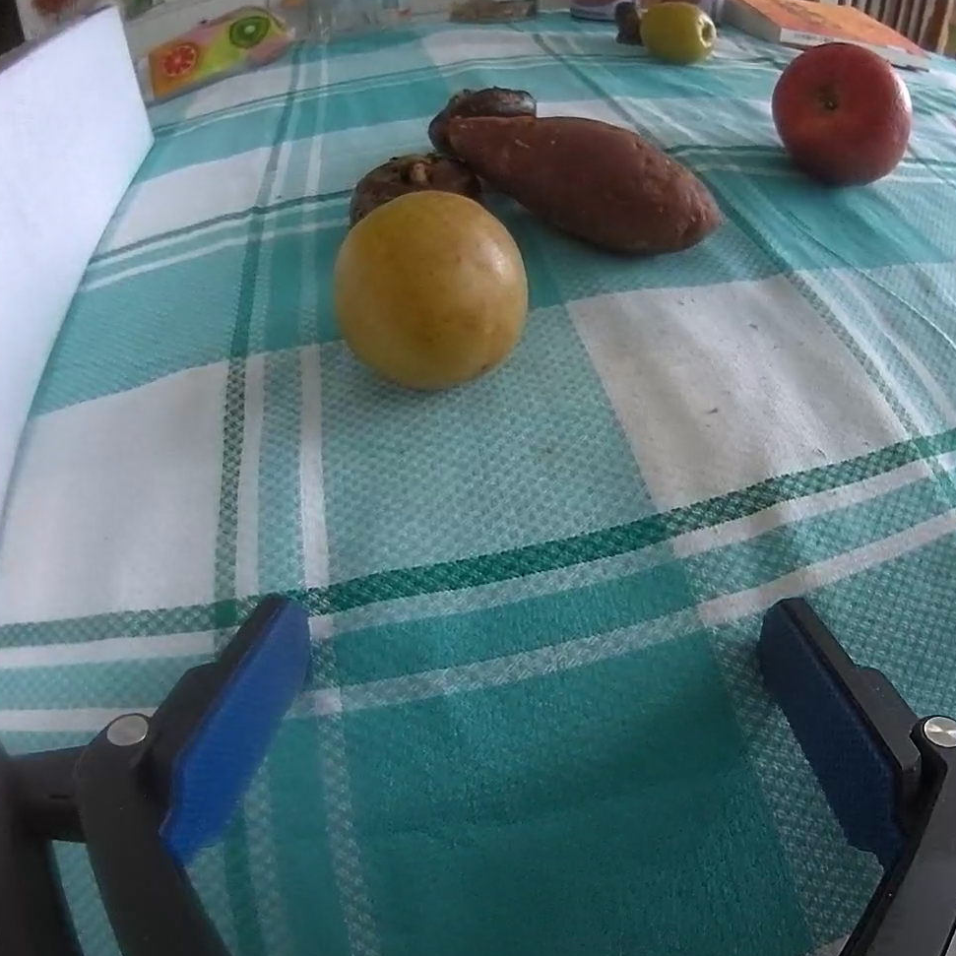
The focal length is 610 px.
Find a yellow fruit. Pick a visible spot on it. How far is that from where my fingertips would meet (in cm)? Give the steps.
Where the fingertips would meet: pixel (528, 595), depth ≈ 13.1 cm
Yellow fruit: pixel (430, 287), depth ≈ 12.9 cm
Forward = object depth - fingertip depth = 12.9 - 13.1 = -0.2 cm
Right of the fingertips ≈ -2.1 cm
Down from the fingertips ≈ -6.7 cm
Distance = √(forward² + right² + down²) = √((-0.2)² + (-2.1)² + (-6.7)²) = 7.0 cm
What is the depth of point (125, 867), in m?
0.041
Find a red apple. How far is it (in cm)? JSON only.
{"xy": [838, 111], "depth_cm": 20.8}
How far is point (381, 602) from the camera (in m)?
0.119
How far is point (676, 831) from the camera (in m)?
0.088
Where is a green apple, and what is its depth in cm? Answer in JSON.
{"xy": [678, 31], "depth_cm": 33.2}
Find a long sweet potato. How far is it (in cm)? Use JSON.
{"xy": [588, 178], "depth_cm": 17.6}
